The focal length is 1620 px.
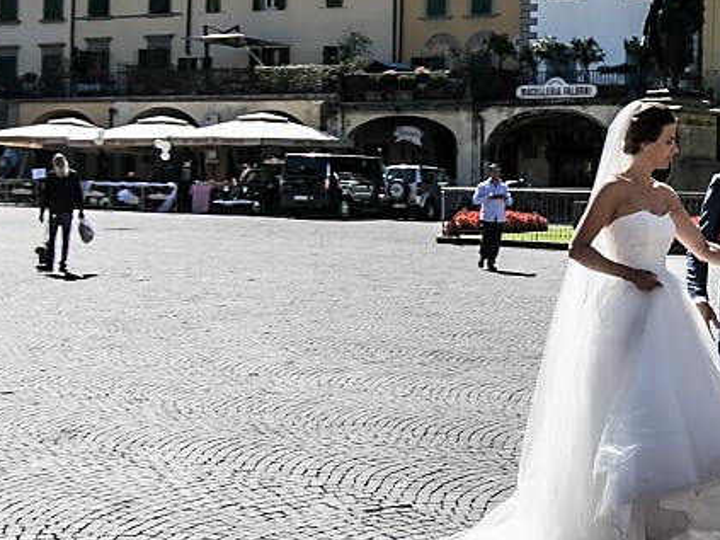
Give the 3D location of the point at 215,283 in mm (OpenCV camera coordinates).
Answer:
(-1717, 162, 19353)

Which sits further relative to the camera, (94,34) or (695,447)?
(94,34)

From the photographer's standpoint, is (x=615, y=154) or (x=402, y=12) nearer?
(x=615, y=154)

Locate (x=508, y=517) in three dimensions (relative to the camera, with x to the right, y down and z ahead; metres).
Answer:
(0.56, 0.94, 6.16)

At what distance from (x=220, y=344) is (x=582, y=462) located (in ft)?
24.1

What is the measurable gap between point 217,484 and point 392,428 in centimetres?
176

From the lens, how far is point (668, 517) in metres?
5.96

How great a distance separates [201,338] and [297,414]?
406 centimetres

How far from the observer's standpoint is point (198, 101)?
186ft

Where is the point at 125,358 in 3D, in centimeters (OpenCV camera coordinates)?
(-174, 66, 1209)

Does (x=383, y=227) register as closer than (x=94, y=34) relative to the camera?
Yes

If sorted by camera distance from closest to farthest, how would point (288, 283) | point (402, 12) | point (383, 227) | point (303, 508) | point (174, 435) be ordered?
point (303, 508)
point (174, 435)
point (288, 283)
point (383, 227)
point (402, 12)

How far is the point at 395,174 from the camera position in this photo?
44.8 meters

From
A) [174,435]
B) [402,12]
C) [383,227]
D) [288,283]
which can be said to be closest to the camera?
[174,435]

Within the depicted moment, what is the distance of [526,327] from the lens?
1470cm

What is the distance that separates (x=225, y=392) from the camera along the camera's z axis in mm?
10338

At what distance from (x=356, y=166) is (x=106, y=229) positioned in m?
11.7

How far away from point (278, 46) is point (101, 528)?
52.7 meters

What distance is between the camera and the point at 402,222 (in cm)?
4193

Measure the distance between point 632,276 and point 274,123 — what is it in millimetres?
43494

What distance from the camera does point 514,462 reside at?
8130 millimetres

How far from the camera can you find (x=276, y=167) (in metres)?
48.5

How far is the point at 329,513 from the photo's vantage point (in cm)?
692
